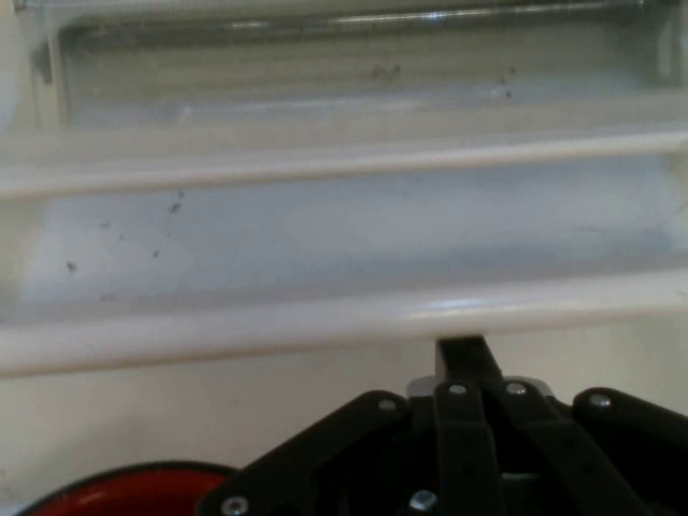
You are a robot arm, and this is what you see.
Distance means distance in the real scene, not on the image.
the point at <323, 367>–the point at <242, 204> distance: 10.7 centimetres
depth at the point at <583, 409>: 13.3 centimetres
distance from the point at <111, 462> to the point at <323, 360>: 10.4 centimetres
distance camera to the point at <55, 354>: 19.7 centimetres
